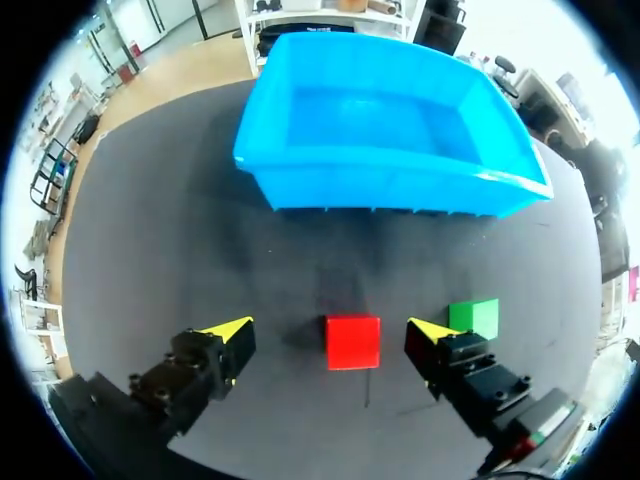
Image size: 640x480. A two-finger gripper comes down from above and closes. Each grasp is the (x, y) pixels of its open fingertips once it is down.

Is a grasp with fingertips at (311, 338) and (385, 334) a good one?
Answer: Yes

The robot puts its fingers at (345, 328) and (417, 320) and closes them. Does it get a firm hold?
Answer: No

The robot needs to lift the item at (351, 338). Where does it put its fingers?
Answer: [[309, 337], [387, 334]]

